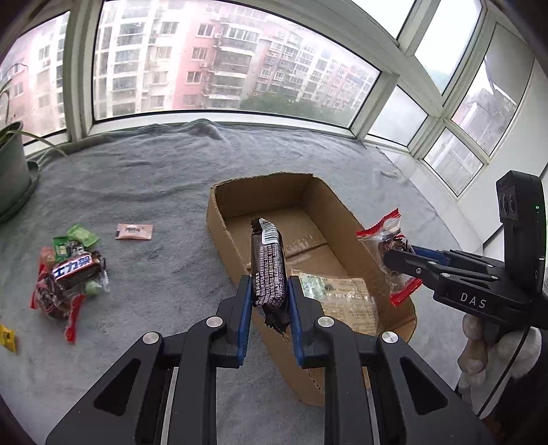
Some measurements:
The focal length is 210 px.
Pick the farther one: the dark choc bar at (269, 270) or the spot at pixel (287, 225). The spot at pixel (287, 225).
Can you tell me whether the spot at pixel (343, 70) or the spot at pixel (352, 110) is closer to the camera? The spot at pixel (343, 70).
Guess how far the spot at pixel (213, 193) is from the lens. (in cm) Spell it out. Twenty-two centimetres.
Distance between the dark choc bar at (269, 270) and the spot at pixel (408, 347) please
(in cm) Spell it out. Eight centimetres.
